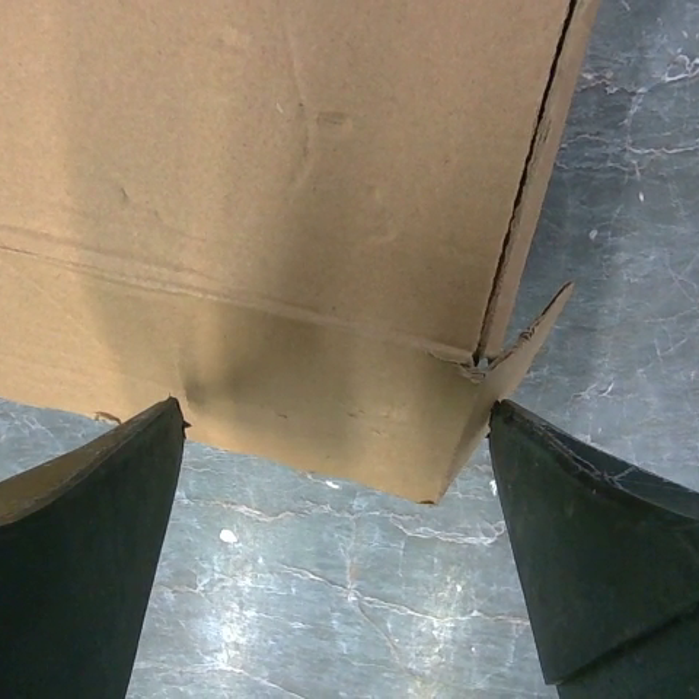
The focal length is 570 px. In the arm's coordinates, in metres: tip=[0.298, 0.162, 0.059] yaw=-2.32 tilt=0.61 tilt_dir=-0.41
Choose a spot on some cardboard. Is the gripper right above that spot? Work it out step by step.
Cardboard: at (251, 210)
Where the gripper would land: (333, 415)
Gap right in the picture ≈ -0.013 m
Gap up in the picture ≈ 0.054 m
Picture right, in the arm's axes = (cos(yaw), sin(yaw)) = (cos(-2.32), sin(-2.32)) = (-0.681, -0.732)
Picture up, in the arm's axes = (-sin(yaw), cos(yaw)) = (0.732, -0.681)
Move = gap right × picture right + gap up × picture up = -0.013 × (-0.681, -0.732) + 0.054 × (0.732, -0.681) = (0.048, -0.027) m
Goal = tip + move = (0.298, 0.162) + (0.048, -0.027) = (0.346, 0.135) m
Distance to move = √(0.048² + (-0.027)²) = 0.055 m
Lined up (within 0.02 m)? 0.055 ≥ 0.02, so no
